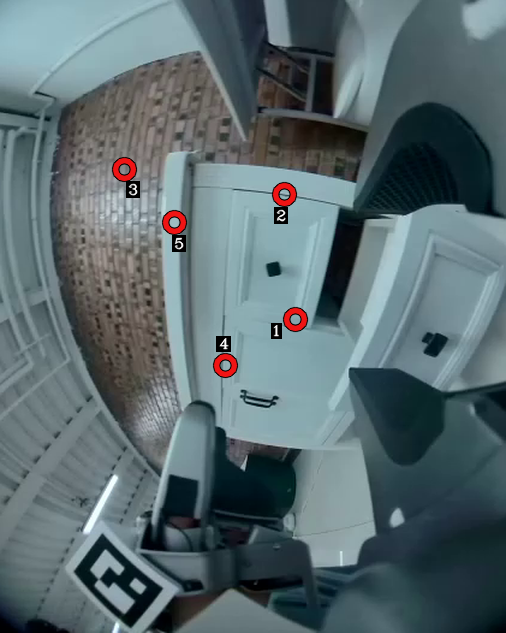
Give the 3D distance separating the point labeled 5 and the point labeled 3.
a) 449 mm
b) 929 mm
b)
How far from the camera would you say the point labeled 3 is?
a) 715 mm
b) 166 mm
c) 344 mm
a)
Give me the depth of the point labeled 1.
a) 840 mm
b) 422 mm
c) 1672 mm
b)
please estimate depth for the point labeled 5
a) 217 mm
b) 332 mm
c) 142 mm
b)
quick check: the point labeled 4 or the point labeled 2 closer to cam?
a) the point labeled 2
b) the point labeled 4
a)
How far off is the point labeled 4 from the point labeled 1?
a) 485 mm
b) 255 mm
b)
